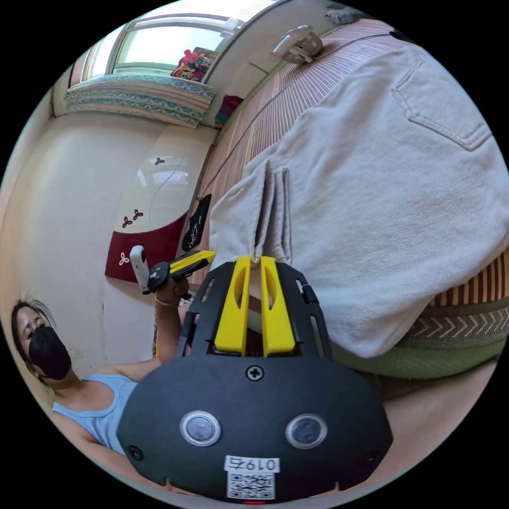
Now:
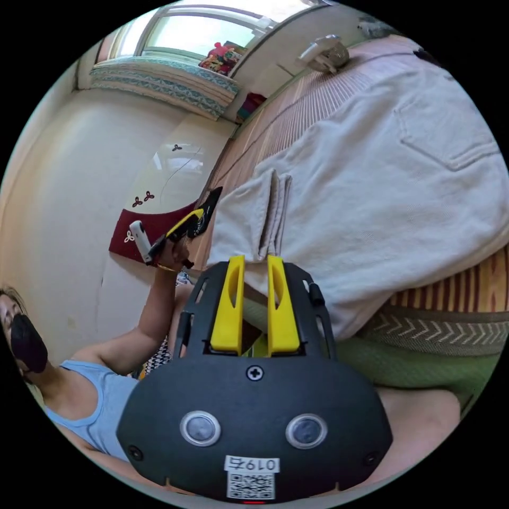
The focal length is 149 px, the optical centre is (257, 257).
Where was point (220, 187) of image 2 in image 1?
[209, 195]
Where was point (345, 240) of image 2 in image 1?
[371, 237]
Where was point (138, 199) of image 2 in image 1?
[127, 218]
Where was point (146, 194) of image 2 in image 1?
[135, 212]
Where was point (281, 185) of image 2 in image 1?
[278, 178]
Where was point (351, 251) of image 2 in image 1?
[380, 250]
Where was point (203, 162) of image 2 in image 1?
[187, 172]
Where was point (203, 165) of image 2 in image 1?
[188, 175]
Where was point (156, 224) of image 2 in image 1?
[148, 242]
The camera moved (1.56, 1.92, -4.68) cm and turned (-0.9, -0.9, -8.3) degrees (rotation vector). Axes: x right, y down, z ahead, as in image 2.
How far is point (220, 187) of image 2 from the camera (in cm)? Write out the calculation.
Match in image 1: (209, 195)
Lens distortion: too large to triangulate
Depth ≈ 115.5 cm
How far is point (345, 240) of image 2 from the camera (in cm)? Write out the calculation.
Match in image 1: (371, 237)
Lens distortion: too large to triangulate
Depth ≈ 19.6 cm
